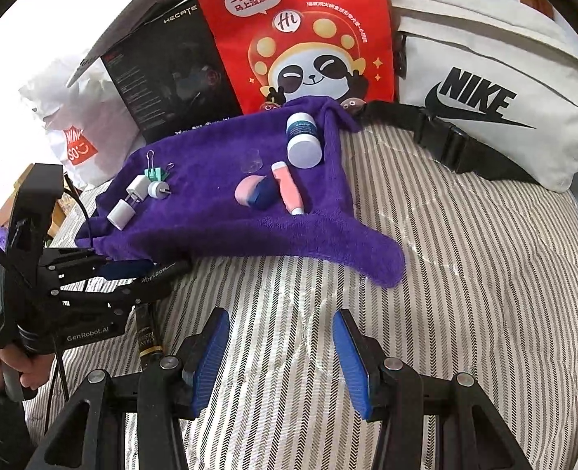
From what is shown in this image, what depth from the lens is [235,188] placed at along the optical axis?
0.890ft

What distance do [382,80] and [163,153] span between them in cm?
34.7

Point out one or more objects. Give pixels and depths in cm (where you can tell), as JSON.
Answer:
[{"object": "red panda bag", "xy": [301, 39], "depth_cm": 24.9}, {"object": "black headset box", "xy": [169, 68], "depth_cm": 29.9}, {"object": "dark gold-lettered box", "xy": [148, 332], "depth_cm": 17.5}, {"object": "white Nike bag", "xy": [491, 89]}, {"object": "white shopping bag", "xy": [70, 134]}]

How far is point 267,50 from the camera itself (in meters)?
0.265

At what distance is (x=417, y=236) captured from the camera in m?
0.188

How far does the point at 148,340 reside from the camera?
0.559 feet

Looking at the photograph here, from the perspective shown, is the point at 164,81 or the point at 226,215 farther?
the point at 164,81

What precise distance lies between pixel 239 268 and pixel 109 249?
162mm

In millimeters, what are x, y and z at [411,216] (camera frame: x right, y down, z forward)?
(107, -17, 202)

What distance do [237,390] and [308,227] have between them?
0.122m

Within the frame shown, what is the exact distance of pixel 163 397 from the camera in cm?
5.5

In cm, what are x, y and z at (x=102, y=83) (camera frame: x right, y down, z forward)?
(-35.5, -30.1, 32.2)

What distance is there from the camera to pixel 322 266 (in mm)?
190

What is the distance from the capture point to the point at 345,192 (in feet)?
0.623

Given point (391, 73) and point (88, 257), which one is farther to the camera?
point (391, 73)

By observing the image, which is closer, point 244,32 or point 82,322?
point 82,322

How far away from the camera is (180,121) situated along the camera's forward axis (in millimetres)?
377

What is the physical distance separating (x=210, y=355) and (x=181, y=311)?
13.0cm
